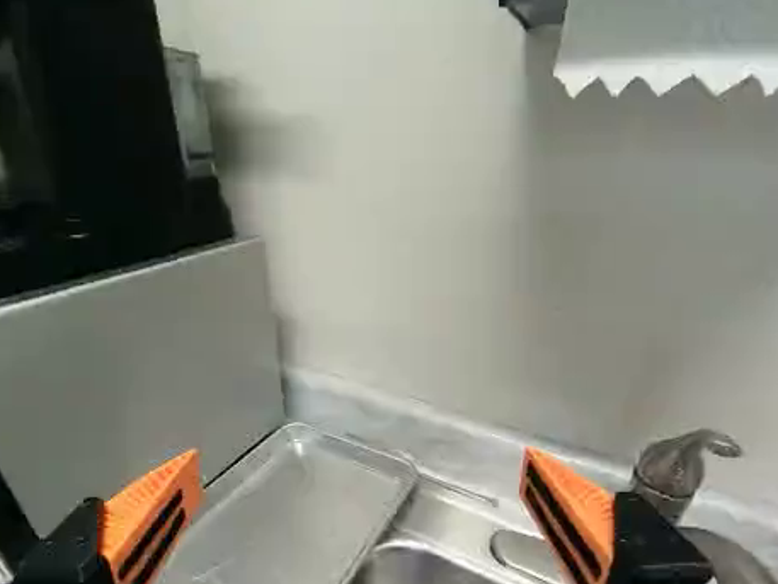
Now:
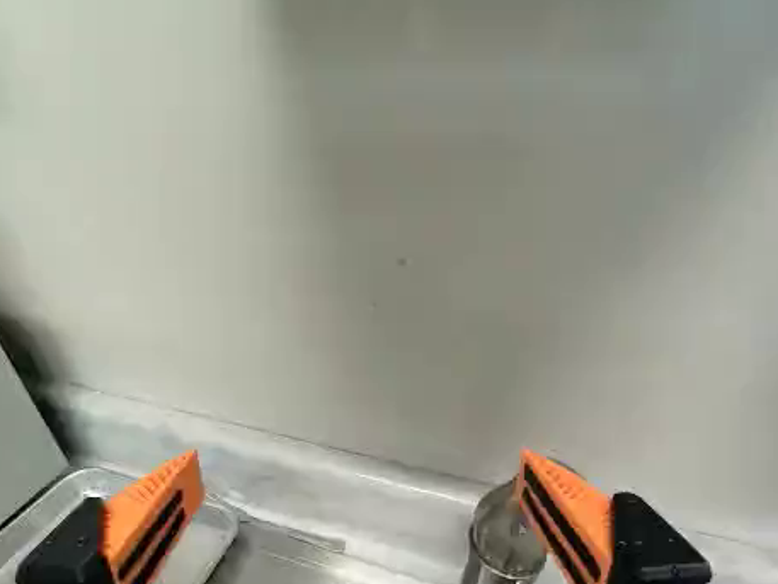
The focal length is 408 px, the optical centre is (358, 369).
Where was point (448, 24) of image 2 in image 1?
[647, 138]
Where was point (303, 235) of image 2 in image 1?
[513, 261]
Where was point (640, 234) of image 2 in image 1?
[775, 271]
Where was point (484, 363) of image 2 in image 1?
[641, 360]
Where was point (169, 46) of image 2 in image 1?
[448, 142]
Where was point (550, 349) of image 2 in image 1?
[698, 351]
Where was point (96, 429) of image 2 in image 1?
[306, 396]
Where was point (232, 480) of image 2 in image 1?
[410, 443]
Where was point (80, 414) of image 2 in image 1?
[296, 383]
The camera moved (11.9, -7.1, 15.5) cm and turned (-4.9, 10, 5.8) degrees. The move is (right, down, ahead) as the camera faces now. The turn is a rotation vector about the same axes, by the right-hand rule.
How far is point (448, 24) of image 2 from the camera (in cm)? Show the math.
In image 1: (647, 138)
Lens distortion: small
Corrected for the turn = (647, 138) rotated by (4.9, -10, -5.8) degrees = (539, 91)
Disparity in x = 539 - 448 = 91 px
Pixels from centre = 539 - 358 = 181 px
Depth = (focal length * move right - pixels from centre * move ahead) / disparity = (408 * 11.9 - 181 * 15.5) / 91 = (4855.2 - 2805.5) / 91 = 2049.7 / 91 = 22.5 cm
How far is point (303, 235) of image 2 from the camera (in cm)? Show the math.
In image 1: (513, 261)
Lens distortion: small
Corrected for the turn = (513, 261) rotated by (4.9, -10, -5.8) degrees = (426, 217)
Disparity in x = 426 - 303 = 123 px
Pixels from centre = 426 - 358 = 68 px
Depth = (focal length * move right - pixels from centre * move ahead) / disparity = (408 * 11.9 - 68 * 15.5) / 123 = (4855.2 - 1054) / 123 = 3801.2 / 123 = 30.9 cm
